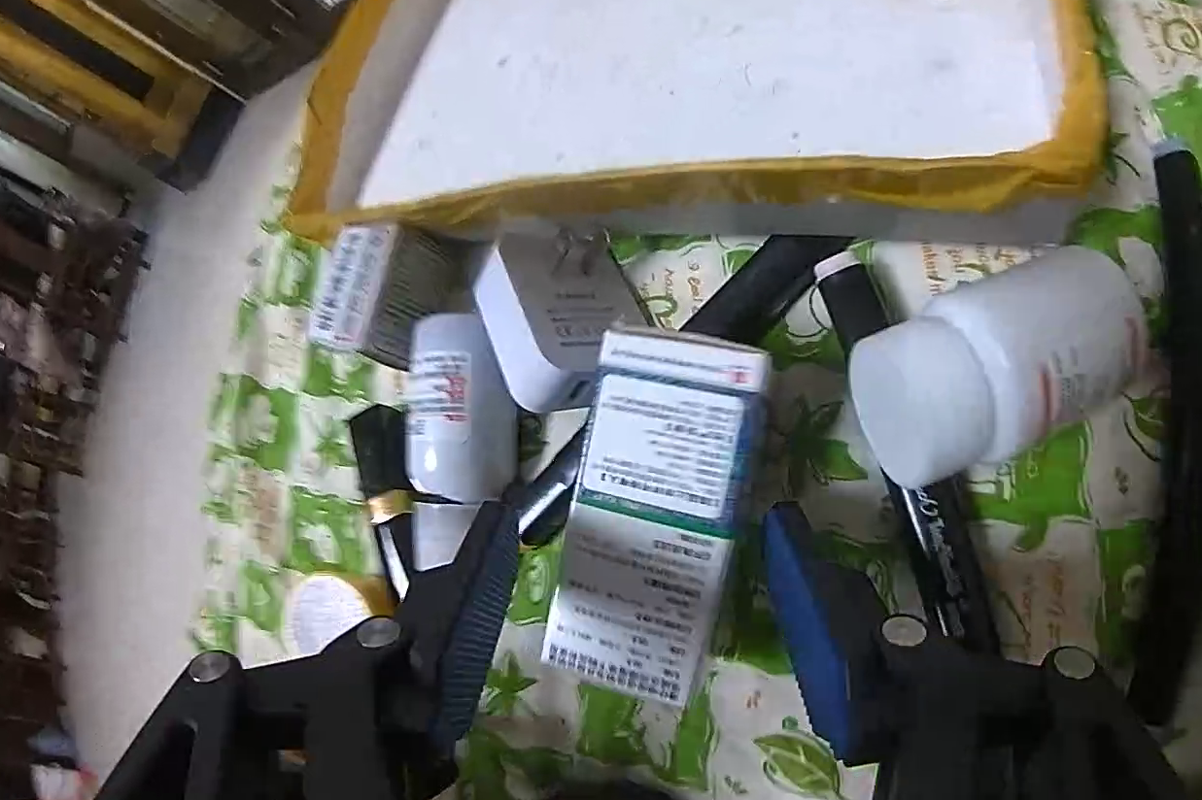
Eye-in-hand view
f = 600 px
the box located at (677, 417) width, estimated: 3.2 cm
the black tube located at (758, 295)/the box located at (677, 417) closer to camera: the box
Distance (the black tube located at (758, 295), the larger white bottle located at (1007, 356)): 7.3 cm
